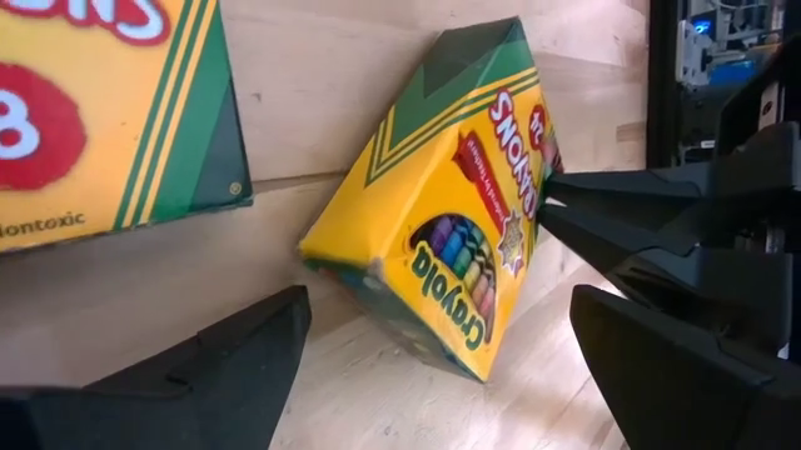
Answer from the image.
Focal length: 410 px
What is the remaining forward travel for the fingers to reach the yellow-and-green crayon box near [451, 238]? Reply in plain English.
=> Counting only the direction the gripper points, the yellow-and-green crayon box near [451, 238] is ahead of the jaw tips by 0.005 metres.
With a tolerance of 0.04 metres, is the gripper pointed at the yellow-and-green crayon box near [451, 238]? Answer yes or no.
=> Yes.
